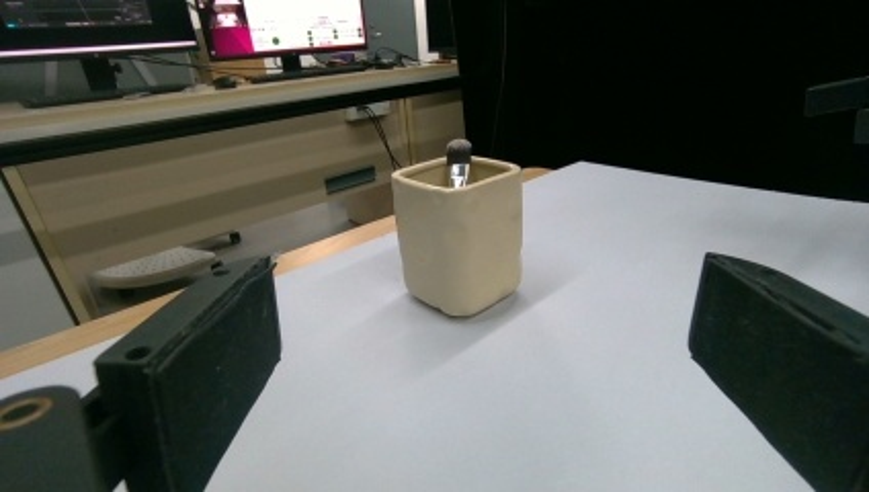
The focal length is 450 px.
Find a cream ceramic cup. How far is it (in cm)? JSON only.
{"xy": [458, 222], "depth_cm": 30.7}
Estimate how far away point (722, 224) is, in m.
0.466
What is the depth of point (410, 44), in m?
3.136
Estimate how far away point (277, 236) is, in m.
2.193
